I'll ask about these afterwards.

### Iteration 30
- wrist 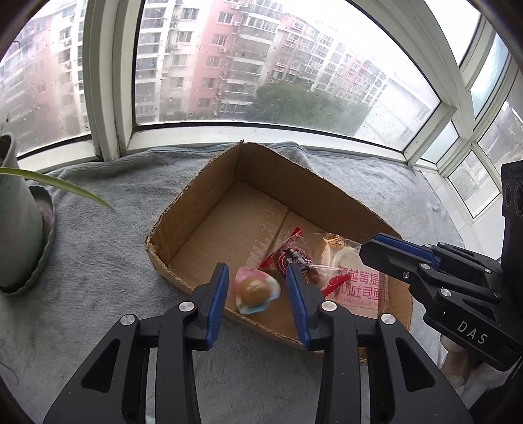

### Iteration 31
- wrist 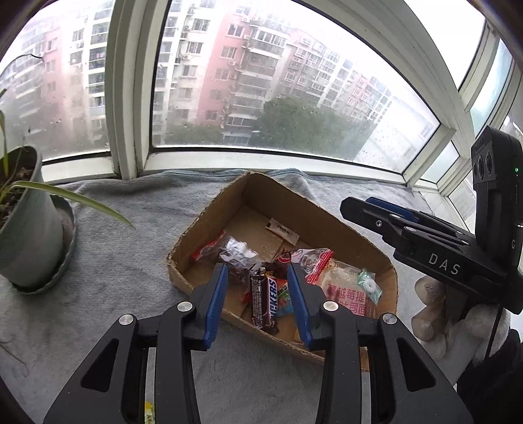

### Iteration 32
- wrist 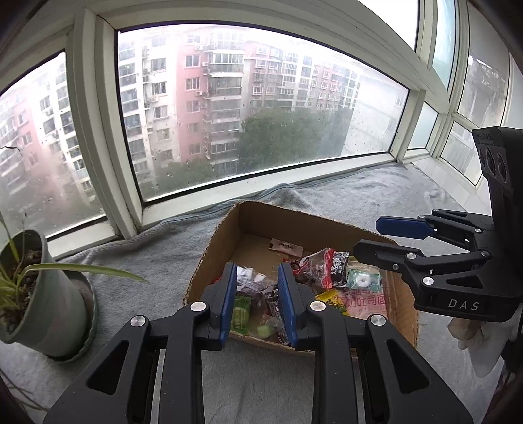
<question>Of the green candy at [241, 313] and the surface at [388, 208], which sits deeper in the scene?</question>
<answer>the surface at [388, 208]</answer>
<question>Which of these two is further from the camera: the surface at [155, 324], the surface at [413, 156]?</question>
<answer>the surface at [413, 156]</answer>
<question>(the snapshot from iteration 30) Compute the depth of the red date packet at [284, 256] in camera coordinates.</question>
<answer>roughly 18.7cm</answer>
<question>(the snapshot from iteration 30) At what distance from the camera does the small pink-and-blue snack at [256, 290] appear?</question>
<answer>roughly 15.6cm</answer>
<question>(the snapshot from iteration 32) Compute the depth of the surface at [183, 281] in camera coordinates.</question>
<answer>roughly 24.4cm</answer>
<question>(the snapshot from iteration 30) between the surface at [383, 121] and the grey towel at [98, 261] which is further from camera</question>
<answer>the surface at [383, 121]</answer>
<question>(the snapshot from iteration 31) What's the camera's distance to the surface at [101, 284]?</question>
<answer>roughly 16.7cm</answer>
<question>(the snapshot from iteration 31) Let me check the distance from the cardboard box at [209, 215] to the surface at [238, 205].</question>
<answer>roughly 7.8cm</answer>
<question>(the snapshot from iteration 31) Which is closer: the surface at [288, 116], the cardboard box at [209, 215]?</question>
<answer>the cardboard box at [209, 215]</answer>
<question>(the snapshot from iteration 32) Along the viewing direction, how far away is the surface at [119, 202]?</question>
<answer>roughly 22.9cm</answer>
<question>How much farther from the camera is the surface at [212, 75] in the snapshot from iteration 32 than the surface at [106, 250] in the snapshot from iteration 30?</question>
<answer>7.1cm</answer>
